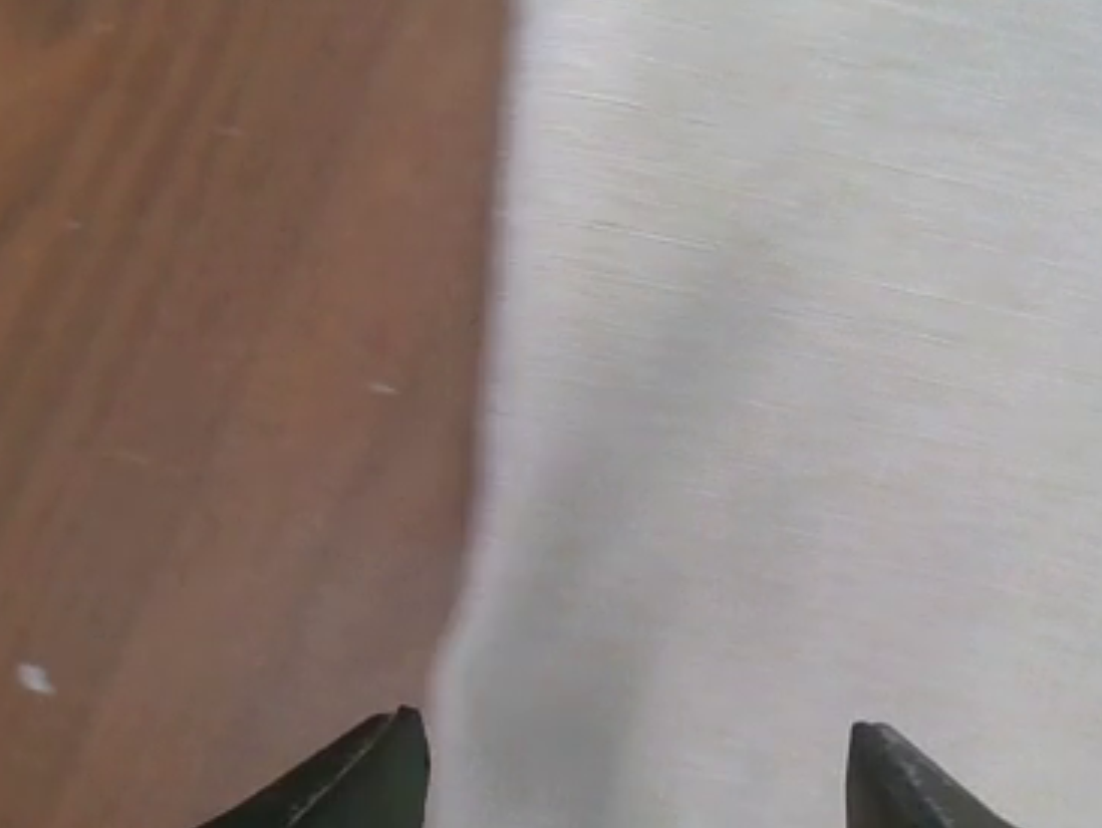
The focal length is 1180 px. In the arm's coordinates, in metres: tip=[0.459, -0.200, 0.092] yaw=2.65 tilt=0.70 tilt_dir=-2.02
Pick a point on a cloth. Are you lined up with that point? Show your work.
Cloth: at (1070, 320)
Spot straight below the gripper: (663, 629)
Error right in the image ≈ 0.074 m
Error up in the image ≈ 0.058 m
Image right, in the arm's axes = (cos(yaw), sin(yaw)) = (cos(2.65), sin(2.65)) = (-0.882, 0.472)
Image up, in the arm's axes = (-sin(yaw), cos(yaw)) = (-0.472, -0.882)
Move = error right · image right + error up · image up = 0.074 · (-0.882, 0.472) + 0.058 · (-0.472, -0.882) = (-0.093, -0.016) m
Goal = tip + move = (0.459, -0.200) + (-0.093, -0.016) = (0.366, -0.216) m
Distance to move = √((-0.093)² + (-0.016)²) = 0.094 m
Lined up (within 0.02 m)? 0.094 ≥ 0.02, so no
